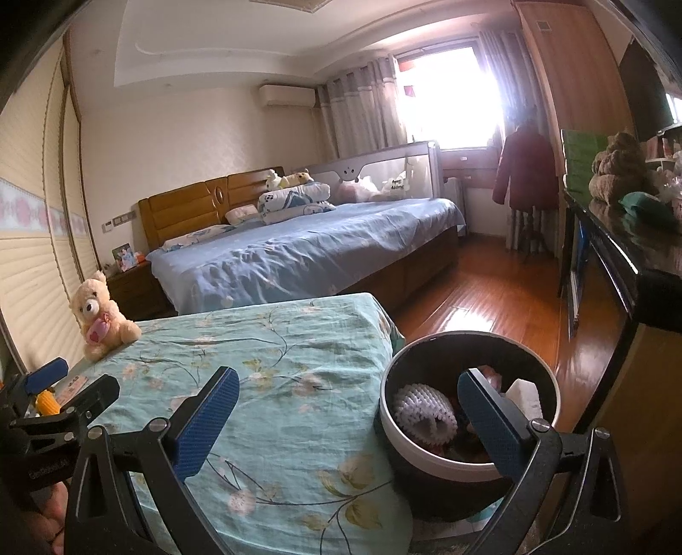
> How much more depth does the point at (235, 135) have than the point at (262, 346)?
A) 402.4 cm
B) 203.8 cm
B
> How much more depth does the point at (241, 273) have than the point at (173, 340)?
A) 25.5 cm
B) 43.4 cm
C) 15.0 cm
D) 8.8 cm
A
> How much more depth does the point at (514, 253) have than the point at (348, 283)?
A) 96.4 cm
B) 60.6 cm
A
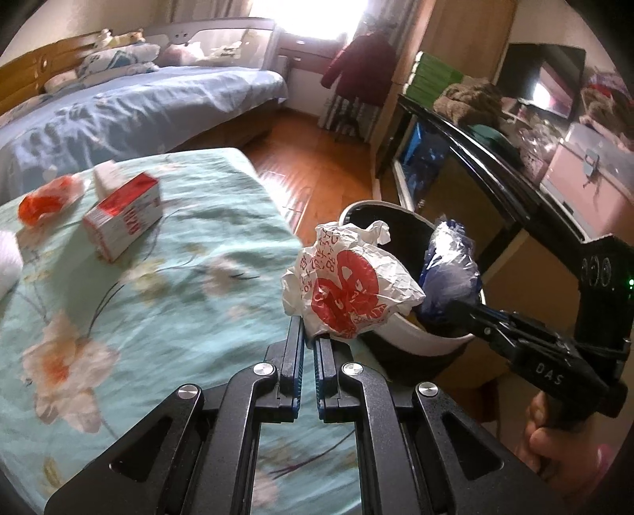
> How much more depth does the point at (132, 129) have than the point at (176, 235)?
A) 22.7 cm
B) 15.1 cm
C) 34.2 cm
A
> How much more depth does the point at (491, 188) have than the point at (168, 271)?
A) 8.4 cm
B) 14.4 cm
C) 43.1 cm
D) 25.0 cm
B
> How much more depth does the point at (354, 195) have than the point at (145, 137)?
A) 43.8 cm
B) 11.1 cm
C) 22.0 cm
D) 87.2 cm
D
